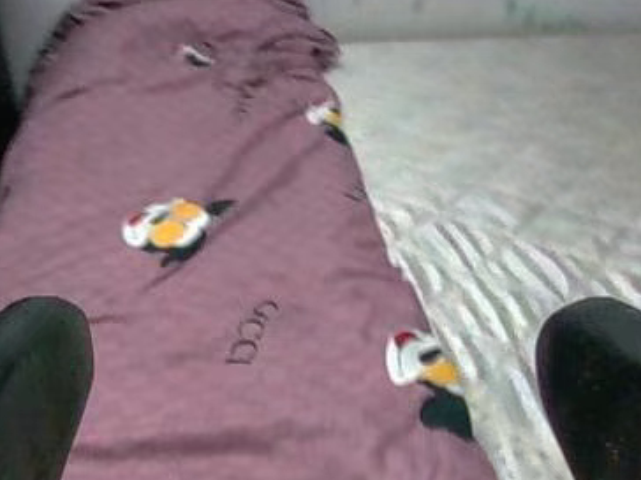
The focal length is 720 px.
Out of the spot at pixel (472, 109) and the spot at pixel (208, 375), which one is the farther away?

the spot at pixel (472, 109)

camera to the spot at pixel (464, 384) distance pls

23.4 inches

which one closer to camera, the spot at pixel (629, 449) or the spot at pixel (467, 278)?

the spot at pixel (629, 449)

